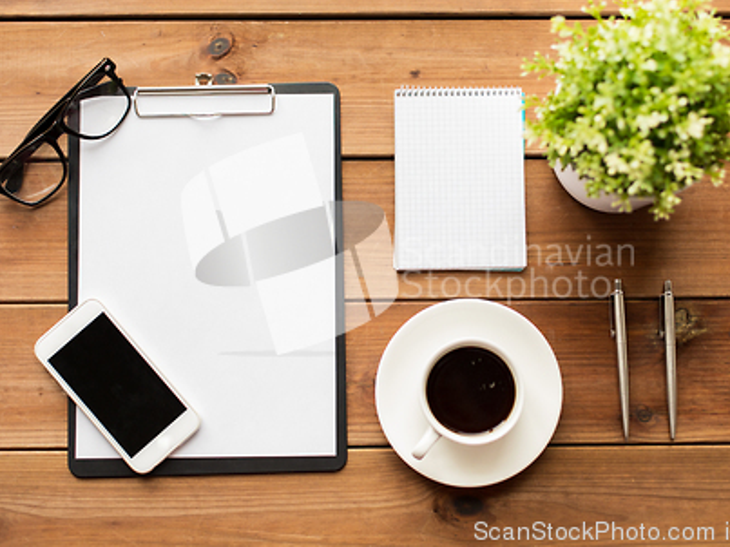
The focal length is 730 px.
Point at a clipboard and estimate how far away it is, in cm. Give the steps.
Pixel: (221, 268)
Endpoints: (196, 87), (250, 471)
Size in pixels = sqrt((250 - 196)**2 + (471 - 87)**2) = 388 px
Actual size ~ 31.9 cm
Distance = focal length * actual size / size in pixels = 730 * 31.9 / 388 = 60.0 cm
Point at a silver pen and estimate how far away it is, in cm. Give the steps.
Pixel: (671, 350)
Endpoints: (667, 281), (674, 439)
Size in pixels = sqrt((674 - 667)**2 + (439 - 281)**2) = 158 px
Actual size ~ 12.7 cm
Distance = focal length * actual size / size in pixels = 730 * 12.7 / 158 = 58.7 cm
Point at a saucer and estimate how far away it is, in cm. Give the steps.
Pixel: (408, 388)
Endpoints: (397, 332), (542, 451)
Size in pixels = sqrt((542 - 397)**2 + (451 - 332)**2) = 188 px
Actual size ~ 14.9 cm
Distance = focal length * actual size / size in pixels = 730 * 14.9 / 188 = 57.9 cm
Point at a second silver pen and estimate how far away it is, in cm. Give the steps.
Pixel: (620, 348)
Endpoints: (616, 279), (627, 439)
Size in pixels = sqrt((627 - 616)**2 + (439 - 279)**2) = 160 px
Actual size ~ 12.9 cm
Distance = focal length * actual size / size in pixels = 730 * 12.9 / 160 = 58.9 cm
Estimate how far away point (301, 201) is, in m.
0.60
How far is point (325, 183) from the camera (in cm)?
60.7
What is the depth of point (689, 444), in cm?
60.0
